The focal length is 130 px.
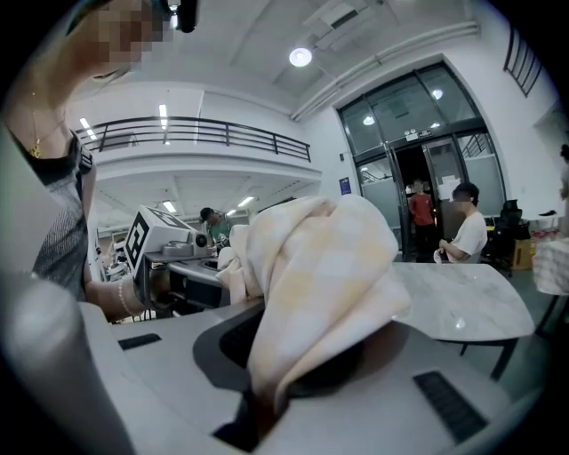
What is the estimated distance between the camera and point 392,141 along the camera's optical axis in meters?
2.282

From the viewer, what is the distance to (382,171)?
2.781 metres

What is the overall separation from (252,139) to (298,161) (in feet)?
4.280

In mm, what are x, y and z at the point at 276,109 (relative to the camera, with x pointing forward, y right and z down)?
(3346, -214, -3788)

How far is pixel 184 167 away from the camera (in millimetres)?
1834

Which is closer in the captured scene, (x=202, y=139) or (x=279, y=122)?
(x=202, y=139)

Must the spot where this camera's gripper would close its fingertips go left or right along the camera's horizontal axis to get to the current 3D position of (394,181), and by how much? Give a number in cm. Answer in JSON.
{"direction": "right", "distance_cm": 228.4}

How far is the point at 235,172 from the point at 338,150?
2804 mm

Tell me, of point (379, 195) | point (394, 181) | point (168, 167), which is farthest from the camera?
point (379, 195)

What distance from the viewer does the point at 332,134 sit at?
10.672 feet

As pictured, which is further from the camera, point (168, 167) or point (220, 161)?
point (220, 161)

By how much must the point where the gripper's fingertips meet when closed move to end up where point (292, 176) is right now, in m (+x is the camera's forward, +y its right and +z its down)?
(3.139, 0.215, -1.430)

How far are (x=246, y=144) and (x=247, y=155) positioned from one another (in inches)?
21.73

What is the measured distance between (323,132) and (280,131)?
1289 mm

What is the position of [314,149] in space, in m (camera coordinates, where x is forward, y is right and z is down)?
(3.800, 0.961, -2.561)

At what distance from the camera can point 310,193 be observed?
424.9 centimetres

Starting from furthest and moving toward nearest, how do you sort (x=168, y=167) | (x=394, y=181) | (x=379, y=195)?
(x=379, y=195), (x=394, y=181), (x=168, y=167)

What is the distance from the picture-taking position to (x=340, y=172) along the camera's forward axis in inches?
131.53

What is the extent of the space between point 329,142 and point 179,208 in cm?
519.8

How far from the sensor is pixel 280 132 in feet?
11.053

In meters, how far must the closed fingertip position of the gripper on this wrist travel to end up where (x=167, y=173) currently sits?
2.757

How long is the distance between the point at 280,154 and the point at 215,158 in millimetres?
1773

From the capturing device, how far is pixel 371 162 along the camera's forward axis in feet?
9.607

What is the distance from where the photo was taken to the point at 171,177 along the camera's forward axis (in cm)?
194.1

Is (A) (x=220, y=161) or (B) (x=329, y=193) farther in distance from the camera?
(B) (x=329, y=193)

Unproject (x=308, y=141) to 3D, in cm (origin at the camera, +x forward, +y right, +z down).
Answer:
(388.2, 82.3, -292.0)
